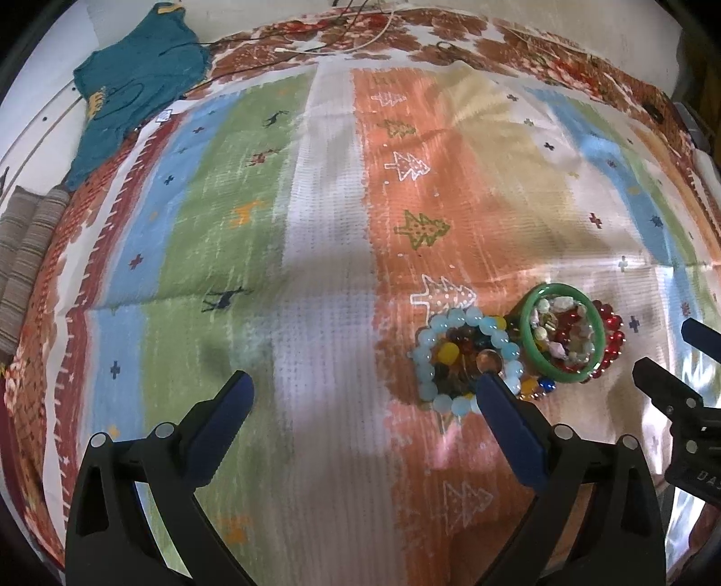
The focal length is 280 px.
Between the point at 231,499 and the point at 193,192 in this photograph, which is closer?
the point at 231,499

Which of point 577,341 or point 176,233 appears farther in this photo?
point 176,233

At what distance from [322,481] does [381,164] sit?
0.246 m

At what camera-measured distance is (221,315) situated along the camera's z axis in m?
0.167

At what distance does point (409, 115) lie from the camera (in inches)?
10.36

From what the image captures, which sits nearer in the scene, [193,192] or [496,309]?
[496,309]

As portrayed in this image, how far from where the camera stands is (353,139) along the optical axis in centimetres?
24.3

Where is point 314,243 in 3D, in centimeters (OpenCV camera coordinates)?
(-3.7, -3.9, 19.6)

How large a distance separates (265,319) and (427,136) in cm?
23.4

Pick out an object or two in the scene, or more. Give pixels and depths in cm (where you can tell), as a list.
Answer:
- dark red bead bracelet (612, 336)
- green bangle (562, 334)
- teal garment (134, 91)
- striped cloth (325, 253): 19.2 cm
- pale blue bead bracelet (465, 360)

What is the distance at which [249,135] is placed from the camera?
263 millimetres

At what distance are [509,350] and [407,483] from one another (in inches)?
3.89

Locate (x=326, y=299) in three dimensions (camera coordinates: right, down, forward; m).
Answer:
(-0.024, 0.001, 0.168)

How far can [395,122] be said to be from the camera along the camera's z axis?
25.6 centimetres

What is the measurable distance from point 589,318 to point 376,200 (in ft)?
0.625

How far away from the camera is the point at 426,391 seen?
15.3 centimetres

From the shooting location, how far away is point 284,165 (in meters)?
0.233

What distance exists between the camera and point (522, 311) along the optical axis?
0.539 ft
